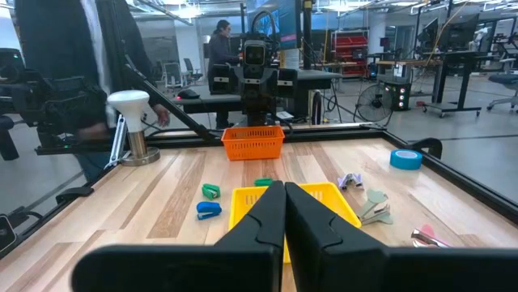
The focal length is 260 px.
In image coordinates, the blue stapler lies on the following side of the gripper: left.
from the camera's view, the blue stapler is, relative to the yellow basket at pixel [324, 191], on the left.
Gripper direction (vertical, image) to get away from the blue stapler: up.
